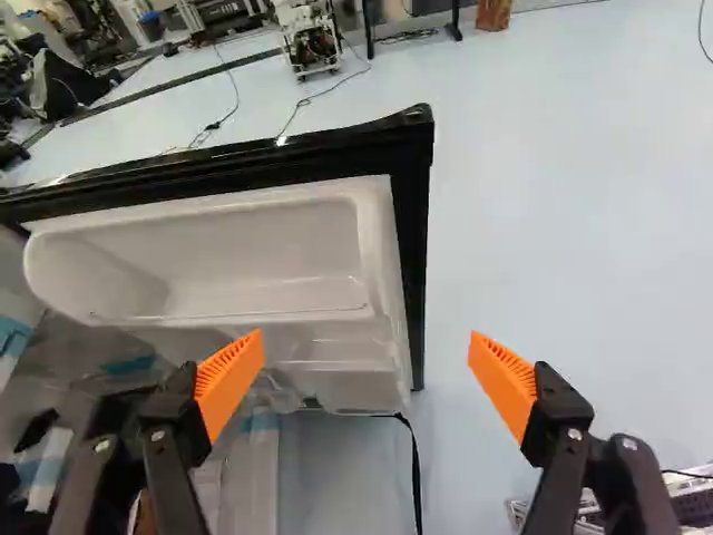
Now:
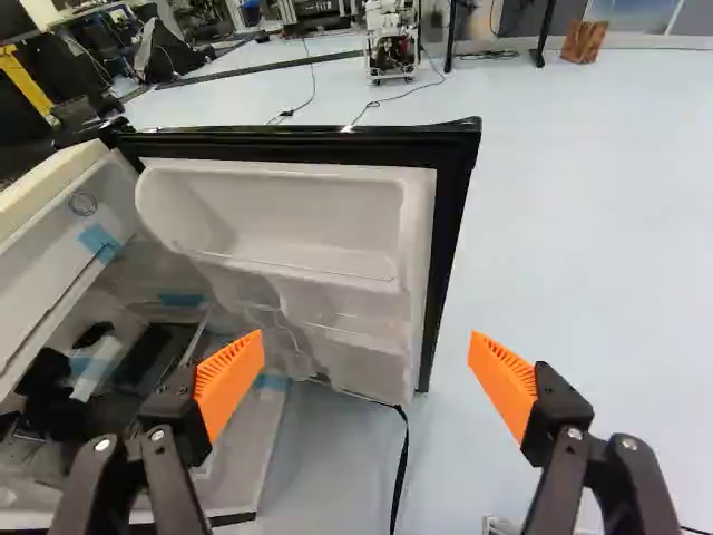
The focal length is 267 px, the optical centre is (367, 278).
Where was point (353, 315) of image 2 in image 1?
[330, 340]
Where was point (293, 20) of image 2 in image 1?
[200, 27]
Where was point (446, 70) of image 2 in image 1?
[369, 57]
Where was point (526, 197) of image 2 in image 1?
[473, 172]
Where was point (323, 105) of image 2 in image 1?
[252, 111]
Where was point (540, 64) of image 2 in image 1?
[459, 37]
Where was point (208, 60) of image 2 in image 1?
[115, 84]
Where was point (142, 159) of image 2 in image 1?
[24, 225]
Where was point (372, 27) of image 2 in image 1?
[285, 22]
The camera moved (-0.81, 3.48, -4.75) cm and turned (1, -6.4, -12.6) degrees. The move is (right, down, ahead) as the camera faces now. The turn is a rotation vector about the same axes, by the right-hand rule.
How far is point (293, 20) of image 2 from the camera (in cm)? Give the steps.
Match in image 1: (200, 27)
Lens distortion: too large to triangulate
Depth by eye ≈ 468.6 cm
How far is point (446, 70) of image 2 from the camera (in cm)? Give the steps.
Match in image 1: (369, 57)
Lens distortion: small
With the camera's turn undone = (369, 57) rotated by (-1, 6.4, 12.6) degrees = (447, 70)
Shift in x = 447 - 446 = 1 px, too small to triangulate
Depth by eye ≈ 280.0 cm
